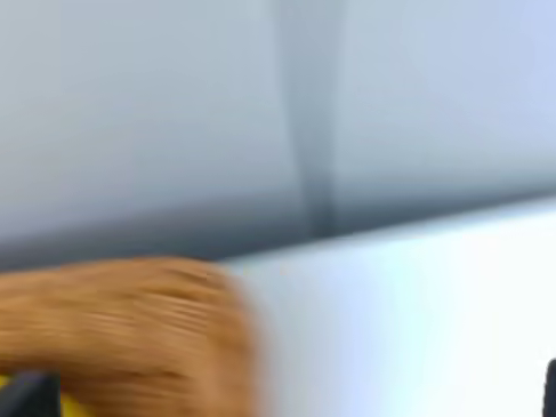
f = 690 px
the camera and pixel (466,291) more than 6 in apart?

yep

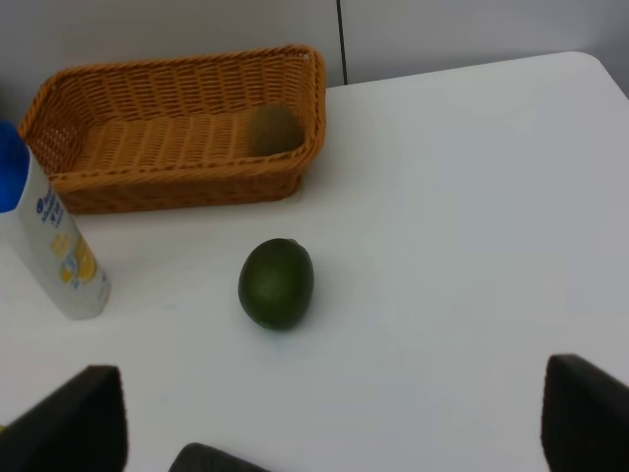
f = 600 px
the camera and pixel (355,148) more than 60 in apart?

nope

